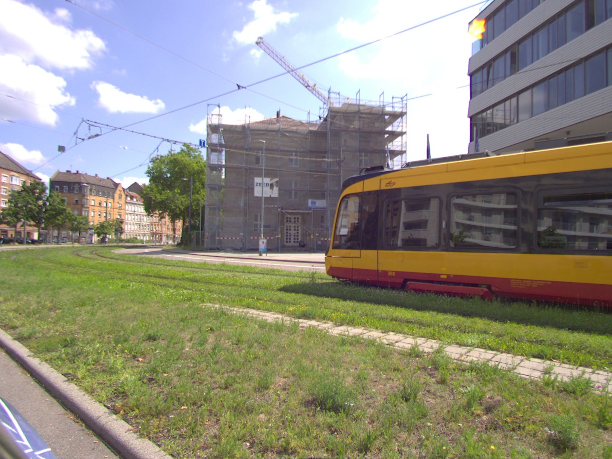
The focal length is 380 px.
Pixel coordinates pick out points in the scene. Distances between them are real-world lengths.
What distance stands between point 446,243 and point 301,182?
1274 inches

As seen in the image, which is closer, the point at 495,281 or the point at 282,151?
the point at 495,281

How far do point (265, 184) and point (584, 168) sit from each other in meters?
33.2

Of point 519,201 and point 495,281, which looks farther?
point 519,201

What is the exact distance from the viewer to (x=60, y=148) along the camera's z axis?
19.4 metres

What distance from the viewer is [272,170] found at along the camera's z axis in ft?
129

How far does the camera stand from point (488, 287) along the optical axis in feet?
27.4

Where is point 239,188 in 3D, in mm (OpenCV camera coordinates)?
(-6678, -3988, 38658)

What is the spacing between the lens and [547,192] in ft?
24.9

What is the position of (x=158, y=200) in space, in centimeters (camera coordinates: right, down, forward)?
(-2236, -431, 5859)

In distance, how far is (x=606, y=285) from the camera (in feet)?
22.3

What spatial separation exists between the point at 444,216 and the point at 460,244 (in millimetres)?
2776

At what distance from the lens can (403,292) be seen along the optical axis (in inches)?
370

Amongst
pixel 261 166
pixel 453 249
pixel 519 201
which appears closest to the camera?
pixel 453 249

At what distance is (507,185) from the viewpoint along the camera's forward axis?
812cm

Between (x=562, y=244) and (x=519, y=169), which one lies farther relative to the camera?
(x=519, y=169)

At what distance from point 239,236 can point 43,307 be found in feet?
101

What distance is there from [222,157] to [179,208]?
2414cm

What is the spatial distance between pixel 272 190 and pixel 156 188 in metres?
30.4

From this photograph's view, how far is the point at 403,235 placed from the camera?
9.49 m

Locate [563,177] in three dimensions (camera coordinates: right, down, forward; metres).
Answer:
(5.09, -1.00, 7.41)

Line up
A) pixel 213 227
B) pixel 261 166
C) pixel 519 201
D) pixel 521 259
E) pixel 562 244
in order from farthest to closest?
pixel 261 166
pixel 213 227
pixel 519 201
pixel 521 259
pixel 562 244

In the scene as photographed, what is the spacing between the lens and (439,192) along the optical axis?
901cm
